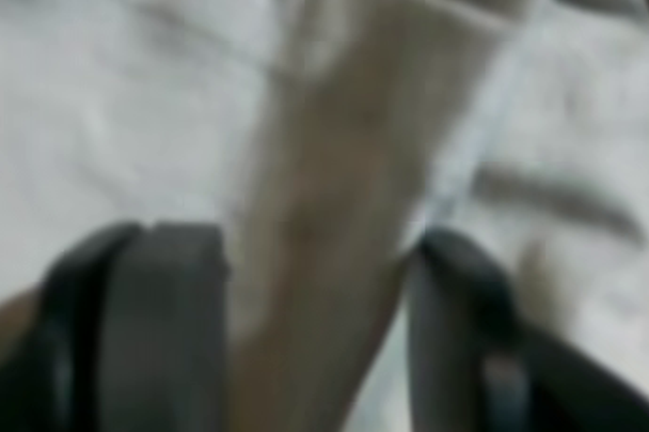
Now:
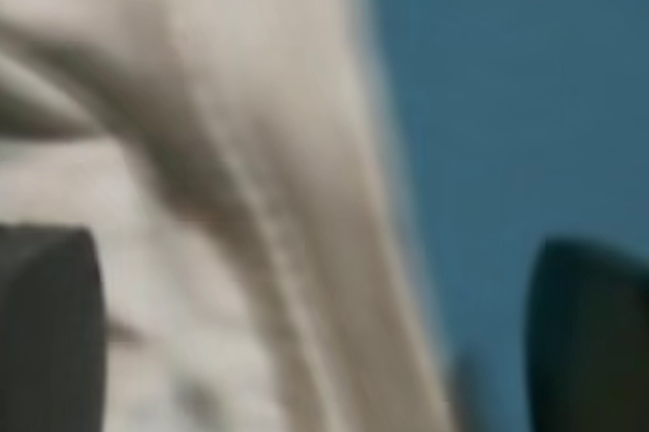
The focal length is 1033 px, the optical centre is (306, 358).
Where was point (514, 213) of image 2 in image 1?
out of view
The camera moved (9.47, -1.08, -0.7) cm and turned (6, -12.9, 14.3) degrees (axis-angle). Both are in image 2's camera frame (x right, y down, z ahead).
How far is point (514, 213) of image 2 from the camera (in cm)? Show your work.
Same point in image 1: out of view, so can't triangulate
Depth by eye: about 13.3 cm
